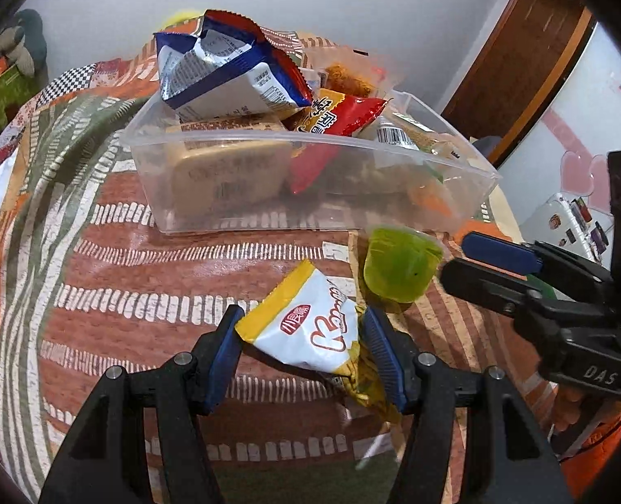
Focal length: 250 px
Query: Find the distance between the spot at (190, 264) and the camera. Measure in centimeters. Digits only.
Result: 13.4
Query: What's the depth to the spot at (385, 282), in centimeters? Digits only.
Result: 13.9
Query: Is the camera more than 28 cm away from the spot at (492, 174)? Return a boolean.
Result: False
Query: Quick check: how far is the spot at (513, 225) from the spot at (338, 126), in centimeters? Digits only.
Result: 32.3
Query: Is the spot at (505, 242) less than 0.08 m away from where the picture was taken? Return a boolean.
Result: False
